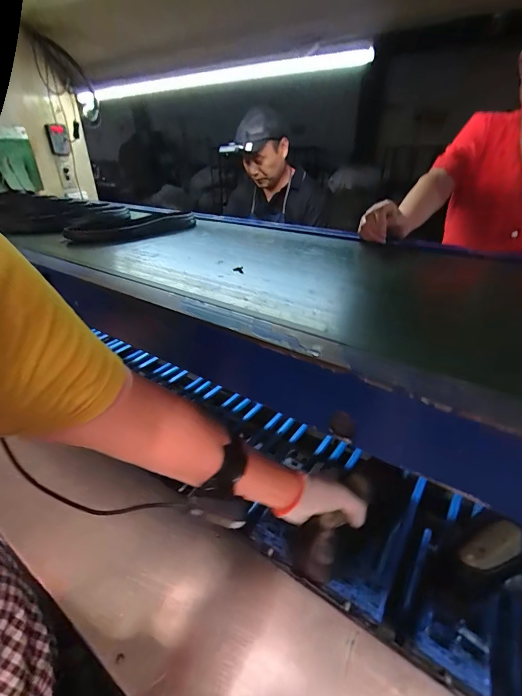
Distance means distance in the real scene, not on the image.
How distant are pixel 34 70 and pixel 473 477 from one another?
1748 mm

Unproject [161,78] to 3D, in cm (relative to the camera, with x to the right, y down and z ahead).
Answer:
(-31.0, -84.3, 105.9)

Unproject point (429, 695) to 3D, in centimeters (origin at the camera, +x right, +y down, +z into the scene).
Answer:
(20.2, 41.6, 40.5)

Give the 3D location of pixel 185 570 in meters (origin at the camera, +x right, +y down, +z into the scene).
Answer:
(-0.119, 0.351, 0.534)

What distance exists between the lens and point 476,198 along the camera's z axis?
2.986 feet

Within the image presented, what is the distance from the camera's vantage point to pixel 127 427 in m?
0.341

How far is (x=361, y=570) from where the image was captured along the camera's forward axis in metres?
0.559

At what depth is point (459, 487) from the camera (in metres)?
0.258

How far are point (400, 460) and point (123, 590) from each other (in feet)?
1.588

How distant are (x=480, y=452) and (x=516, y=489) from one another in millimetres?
33

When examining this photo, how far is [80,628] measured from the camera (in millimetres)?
471

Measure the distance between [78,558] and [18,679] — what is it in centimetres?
16.9

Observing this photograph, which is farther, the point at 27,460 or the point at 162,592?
the point at 27,460

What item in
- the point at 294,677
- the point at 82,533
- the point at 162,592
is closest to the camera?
the point at 294,677

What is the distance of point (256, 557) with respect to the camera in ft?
1.782

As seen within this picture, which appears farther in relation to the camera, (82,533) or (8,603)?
(82,533)

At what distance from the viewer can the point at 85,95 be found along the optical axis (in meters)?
1.240

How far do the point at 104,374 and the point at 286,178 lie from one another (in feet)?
3.858

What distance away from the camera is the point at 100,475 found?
0.659 metres

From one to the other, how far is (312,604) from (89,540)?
376 millimetres

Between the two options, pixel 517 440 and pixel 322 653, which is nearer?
pixel 517 440

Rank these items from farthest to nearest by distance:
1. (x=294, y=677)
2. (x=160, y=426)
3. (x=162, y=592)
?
(x=162, y=592), (x=294, y=677), (x=160, y=426)

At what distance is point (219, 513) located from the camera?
1.294 feet
